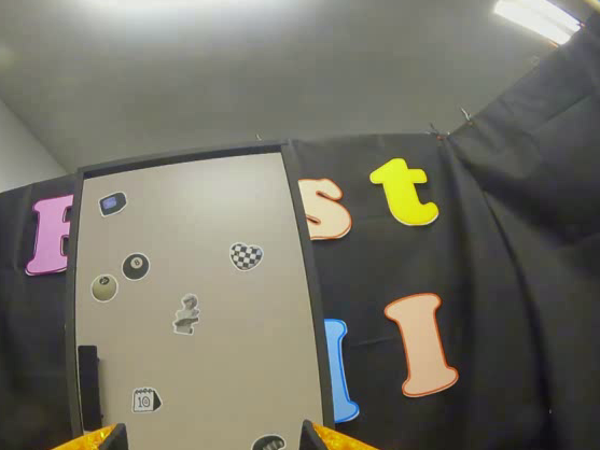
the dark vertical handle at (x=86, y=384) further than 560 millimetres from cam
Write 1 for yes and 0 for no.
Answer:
0
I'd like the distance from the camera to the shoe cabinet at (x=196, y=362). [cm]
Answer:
Approximately 42.3 centimetres.
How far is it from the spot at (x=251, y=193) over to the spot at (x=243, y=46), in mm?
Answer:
Close to 1612 millimetres.
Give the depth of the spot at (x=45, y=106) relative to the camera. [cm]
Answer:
About 173.7 centimetres.
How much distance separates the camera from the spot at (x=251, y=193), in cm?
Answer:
The depth is 55.0 centimetres.
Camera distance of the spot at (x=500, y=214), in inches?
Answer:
The depth is 38.4 inches.
